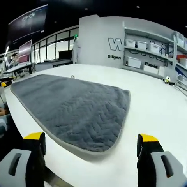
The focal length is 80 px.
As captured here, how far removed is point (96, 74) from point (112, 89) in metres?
0.294

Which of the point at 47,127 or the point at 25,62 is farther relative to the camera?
the point at 25,62

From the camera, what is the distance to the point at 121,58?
2.427 metres

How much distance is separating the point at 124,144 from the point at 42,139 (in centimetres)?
14.7

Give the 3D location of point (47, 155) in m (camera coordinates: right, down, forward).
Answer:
(-0.082, 0.111, 0.100)

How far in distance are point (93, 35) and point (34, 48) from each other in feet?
18.026

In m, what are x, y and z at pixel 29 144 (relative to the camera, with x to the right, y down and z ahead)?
(-0.071, 0.057, 0.058)

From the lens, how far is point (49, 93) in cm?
31.2

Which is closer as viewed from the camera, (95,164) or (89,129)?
(95,164)

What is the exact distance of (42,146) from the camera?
0.216 feet

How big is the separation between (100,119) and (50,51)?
5.581 metres

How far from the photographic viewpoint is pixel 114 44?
2.341m

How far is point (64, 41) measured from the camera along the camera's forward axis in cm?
359.0

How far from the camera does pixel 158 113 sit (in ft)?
0.738

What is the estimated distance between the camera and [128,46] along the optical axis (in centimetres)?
175.0

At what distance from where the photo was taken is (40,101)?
25.0 centimetres

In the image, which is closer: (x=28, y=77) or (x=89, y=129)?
(x=89, y=129)

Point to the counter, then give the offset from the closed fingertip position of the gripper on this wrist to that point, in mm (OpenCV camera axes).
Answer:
[155, 113], offset (215, 6, 100)
